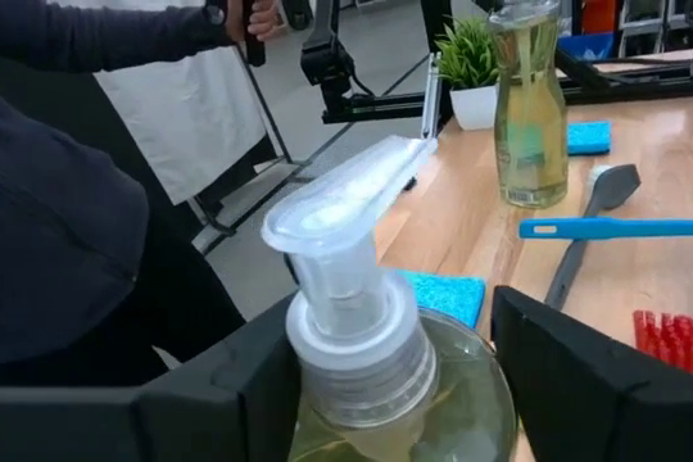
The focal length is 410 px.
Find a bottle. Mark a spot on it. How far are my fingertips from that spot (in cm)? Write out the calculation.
Where the fingertips would meet: at (397, 303), depth ≈ 10.9 cm
Bottle: at (530, 113), depth ≈ 40.4 cm
Forward = object depth − fingertip depth = 40.4 − 10.9 = 29.5 cm
Right of the fingertips ≈ 16.0 cm
Down from the fingertips ≈ -13.6 cm
Distance = √(forward² + right² + down²) = √(29.5² + 16.0² + (-13.6)²) = 36.2 cm
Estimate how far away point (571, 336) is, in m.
0.074
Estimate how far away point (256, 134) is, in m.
2.747
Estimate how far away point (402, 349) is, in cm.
7.7
